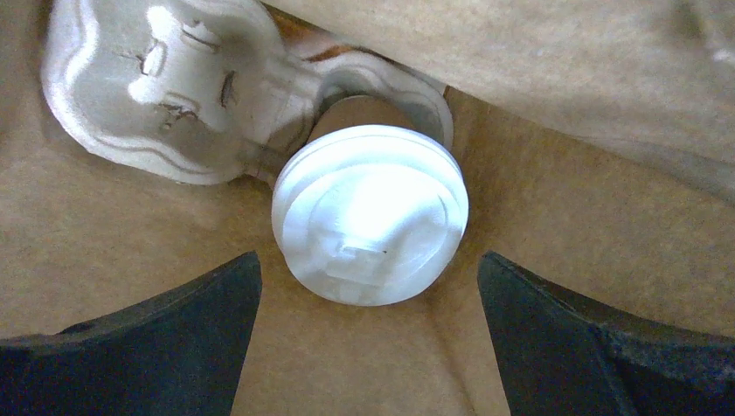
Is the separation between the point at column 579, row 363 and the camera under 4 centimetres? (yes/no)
no
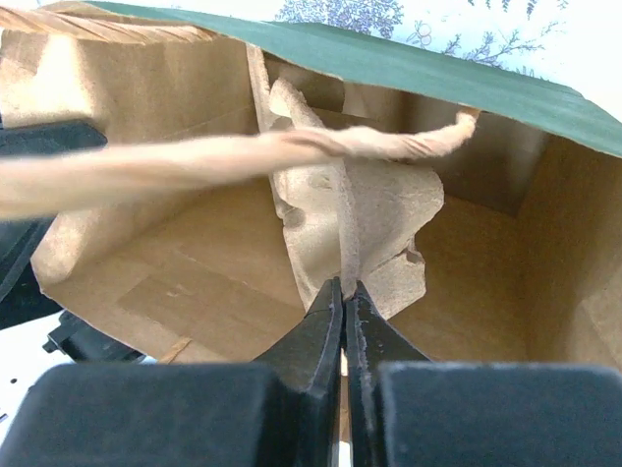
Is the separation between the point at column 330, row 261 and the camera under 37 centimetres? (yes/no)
yes
